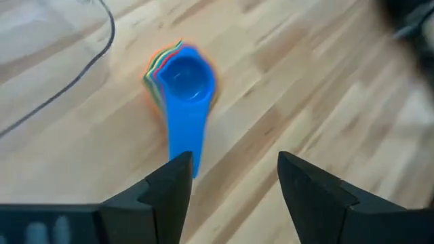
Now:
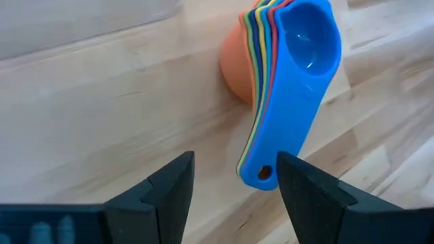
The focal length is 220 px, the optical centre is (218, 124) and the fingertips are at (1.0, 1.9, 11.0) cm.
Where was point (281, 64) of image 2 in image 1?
[170, 104]
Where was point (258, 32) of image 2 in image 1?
[153, 88]
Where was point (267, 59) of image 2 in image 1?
[162, 103]
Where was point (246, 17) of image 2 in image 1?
[143, 80]
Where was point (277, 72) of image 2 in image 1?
[169, 109]
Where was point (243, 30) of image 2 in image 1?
[145, 87]
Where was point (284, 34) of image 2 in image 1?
[167, 85]
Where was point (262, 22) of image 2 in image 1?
[152, 82]
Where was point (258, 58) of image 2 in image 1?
[158, 103]
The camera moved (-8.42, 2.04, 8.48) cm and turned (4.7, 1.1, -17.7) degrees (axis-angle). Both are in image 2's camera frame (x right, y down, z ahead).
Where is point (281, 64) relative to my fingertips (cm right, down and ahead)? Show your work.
Same point in image 1: (170, 104)
Lens distortion: small
Without the rotation = (170, 104) rotated by (-4.7, -1.1, 17.7) degrees = (172, 108)
Disparity in x = 172 - 281 = -109 px
Pixels from centre = 172 - 218 = -46 px
Depth = (focal length * move right - pixels from centre * move ahead) / disparity = (220 * (-8.42) - (-46) * 8.48) / (-109) = (-1852.4 - (-390.08)) / (-109) = -1462.32 / (-109) = 13.4 cm
Right of the camera = (x - centre x) * depth / focal length = (281 - 218) * 13.4 / 220 = 3.8 cm
Down from the camera = (y - centre y) * depth / focal length = (64 - 124) * 13.4 / 220 = -3.7 cm
From the fingertips = (right, down, depth) - fingertips = (3.8, -3.7, 13.4) - (1.0, 1.9, 11.0) = (2.8, -5.6, 2.4) cm
Would the fingertips close on that exact spot? no
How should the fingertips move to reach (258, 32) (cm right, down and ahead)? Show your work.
Same point in image 1: (153, 88)
Lens distortion: small
Without the rotation = (153, 88) rotated by (-4.7, -1.1, 17.7) degrees = (161, 87)
Disparity in x = 161 - 258 = -97 px
Pixels from centre = 161 - 218 = -57 px
Depth = (focal length * move right - pixels from centre * move ahead) / disparity = (220 * (-8.42) - (-57) * 8.48) / (-97) = (-1852.4 - (-483.36)) / (-97) = -1369.04 / (-97) = 14.1 cm
Right of the camera = (x - centre x) * depth / focal length = (258 - 218) * 14.1 / 220 = 2.6 cm
Down from the camera = (y - centre y) * depth / focal length = (32 - 124) * 14.1 / 220 = -5.9 cm
From the fingertips = (right, down, depth) - fingertips = (2.6, -5.9, 14.1) - (1.0, 1.9, 11.0) = (1.6, -7.8, 3.1) cm
Would the fingertips close on that exact spot? no
